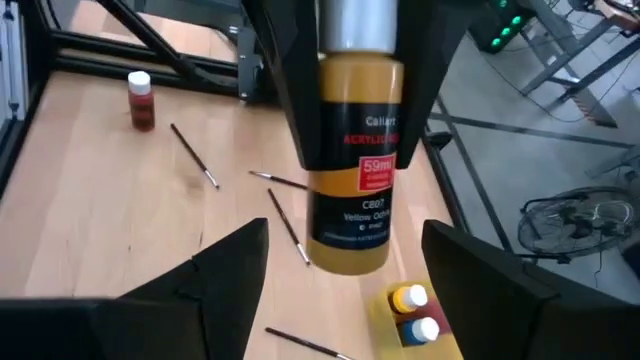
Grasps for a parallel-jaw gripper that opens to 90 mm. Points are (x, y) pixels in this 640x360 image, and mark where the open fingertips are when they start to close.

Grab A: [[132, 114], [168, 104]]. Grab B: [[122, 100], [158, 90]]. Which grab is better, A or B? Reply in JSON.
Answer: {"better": "B", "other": "misses"}

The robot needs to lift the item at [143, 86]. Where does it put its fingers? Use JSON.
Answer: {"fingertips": [[121, 95], [160, 95]]}

